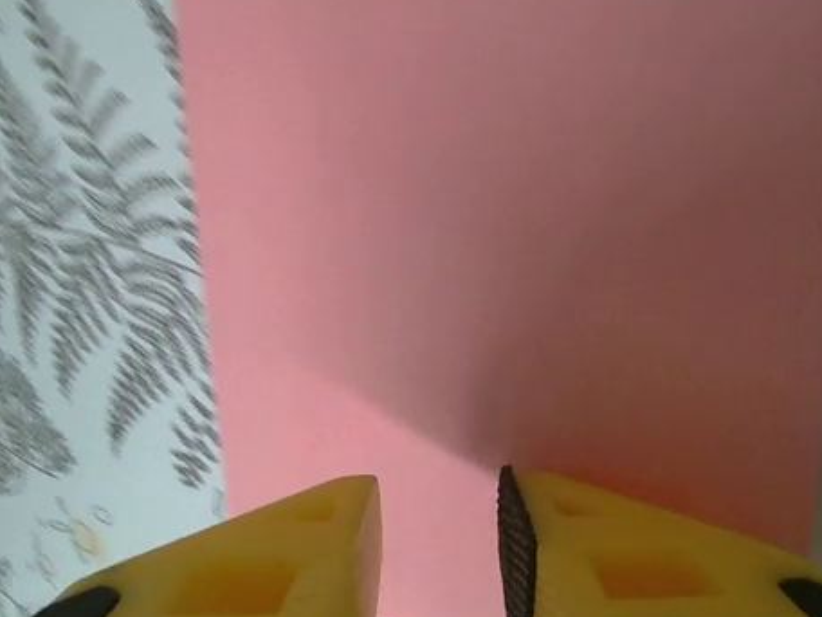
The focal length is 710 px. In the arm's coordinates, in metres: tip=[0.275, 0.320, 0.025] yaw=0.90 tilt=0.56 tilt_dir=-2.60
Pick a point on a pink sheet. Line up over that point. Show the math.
Pink sheet: at (521, 128)
Going straight down, the gripper lands at: (489, 455)
Offset right in the picture ≈ 0.005 m
Offset up in the picture ≈ 0.049 m
Picture right, in the arm's axes = (cos(yaw), sin(yaw)) = (cos(0.90), sin(0.90)) = (0.622, 0.783)
Picture up, in the arm's axes = (-sin(yaw), cos(yaw)) = (-0.783, 0.622)
Move = offset right · picture right + offset up · picture up = 0.005 · (0.622, 0.783) + 0.049 · (-0.783, 0.622) = (-0.035, 0.034) m
Goal = tip + move = (0.275, 0.320) + (-0.035, 0.034) = (0.240, 0.354) m
Length of the move = √((-0.035)² + 0.034²) = 0.049 m
Lined up already (within 0.02 m)? 0.049 ≥ 0.02, so no
